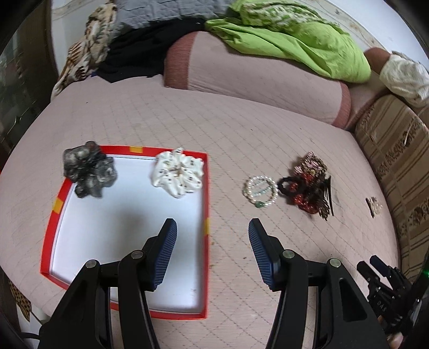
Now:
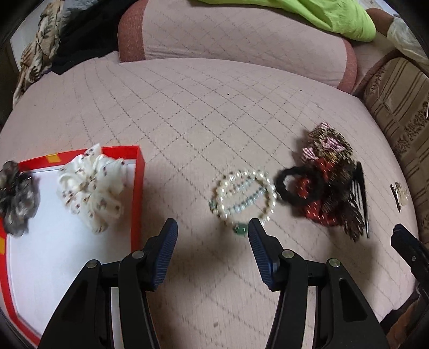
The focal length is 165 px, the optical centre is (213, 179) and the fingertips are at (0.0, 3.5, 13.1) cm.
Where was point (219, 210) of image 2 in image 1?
[247, 193]
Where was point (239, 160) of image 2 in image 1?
[257, 170]
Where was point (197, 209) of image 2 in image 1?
[235, 192]
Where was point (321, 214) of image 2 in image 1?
[303, 202]
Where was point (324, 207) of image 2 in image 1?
[305, 199]
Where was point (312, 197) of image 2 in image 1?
[298, 192]
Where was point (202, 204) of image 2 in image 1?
[238, 190]
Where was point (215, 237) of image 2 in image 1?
[245, 207]
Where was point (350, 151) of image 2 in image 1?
[325, 169]
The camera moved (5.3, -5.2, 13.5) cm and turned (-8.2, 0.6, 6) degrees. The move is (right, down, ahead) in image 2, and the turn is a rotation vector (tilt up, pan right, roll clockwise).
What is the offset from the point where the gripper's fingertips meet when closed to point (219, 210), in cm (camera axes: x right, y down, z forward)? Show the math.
In image 1: (247, 193)
Lens distortion: small
Corrected for the turn = (247, 193) rotated by (8.2, -0.6, -6) degrees = (245, 166)
Disparity in y = 166 − 210 = -44 px
Pixels from centre = 166 − 179 = -13 px
Depth = (focal length × move down − pixels from centre × move ahead) ÷ disparity = (165 × (-5.2) − (-13) × 13.5) ÷ (-44) = (-858 − (-175.5)) ÷ (-44) = -682.5 ÷ (-44) = 15.5 cm
Right of the camera = (x − centre x) × depth ÷ focal length = (219 − 213) × 15.5 ÷ 165 = 0.6 cm
Down from the camera = (y − centre y) × depth ÷ focal length = (210 − 179) × 15.5 ÷ 165 = 2.9 cm
Offset = (right, down, depth) − fingertips = (0.6, 2.9, 15.5) − (0.0, 3.5, 13.1) = (0.6, -0.6, 2.4) cm
Between the fingers? no
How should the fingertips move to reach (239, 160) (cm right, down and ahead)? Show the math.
In image 1: (257, 170)
Lens distortion: small
Corrected for the turn = (257, 170) rotated by (8.2, -0.6, -6) degrees = (254, 141)
Disparity in y = 141 − 160 = -19 px
Pixels from centre = 141 − 179 = -38 px
Depth = (focal length × move down − pixels from centre × move ahead) ÷ disparity = (165 × (-5.2) − (-38) × 13.5) ÷ (-19) = (-858 − (-513)) ÷ (-19) = -345 ÷ (-19) = 18.2 cm
Right of the camera = (x − centre x) × depth ÷ focal length = (239 − 213) × 18.2 ÷ 165 = 2.9 cm
Down from the camera = (y − centre y) × depth ÷ focal length = (160 − 179) × 18.2 ÷ 165 = -2.1 cm
Offset = (right, down, depth) − fingertips = (2.9, -2.1, 18.2) − (0.0, 3.5, 13.1) = (2.9, -5.6, 5.1) cm
Between the fingers? no
